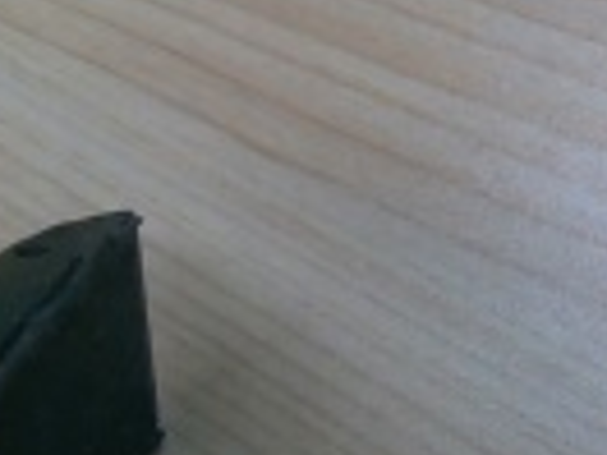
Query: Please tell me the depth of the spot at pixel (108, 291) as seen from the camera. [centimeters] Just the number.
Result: 7.9
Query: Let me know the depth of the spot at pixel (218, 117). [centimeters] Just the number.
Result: 12.1
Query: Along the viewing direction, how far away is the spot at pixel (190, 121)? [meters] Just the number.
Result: 0.121
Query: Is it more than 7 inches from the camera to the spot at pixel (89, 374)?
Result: no
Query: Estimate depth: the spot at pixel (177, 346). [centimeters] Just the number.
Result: 10.8
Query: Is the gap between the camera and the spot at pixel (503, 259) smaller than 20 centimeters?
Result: yes
